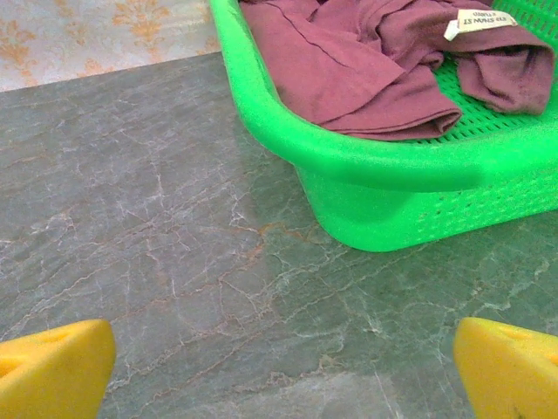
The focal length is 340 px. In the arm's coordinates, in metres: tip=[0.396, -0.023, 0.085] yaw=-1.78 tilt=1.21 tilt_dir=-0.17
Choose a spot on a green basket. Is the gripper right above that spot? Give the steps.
Green basket: at (382, 196)
Where the gripper would land: (299, 399)
Gap right in the image ≈ 0.037 m
Gap up in the image ≈ 0.052 m
Image right, in the arm's axes = (cos(yaw), sin(yaw)) = (cos(-1.78), sin(-1.78)) = (-0.208, -0.978)
Image up, in the arm's axes = (-sin(yaw), cos(yaw)) = (0.978, -0.208)
Move = gap right × image right + gap up × image up = 0.037 × (-0.208, -0.978) + 0.052 × (0.978, -0.208) = (0.043, -0.047) m
Target = tip + move = (0.396, -0.023) + (0.043, -0.047) = (0.439, -0.070) m
Length of the move = √(0.043² + (-0.047)²) = 0.064 m
Lined up (within 0.02 m)? 0.064 ≥ 0.02, so no
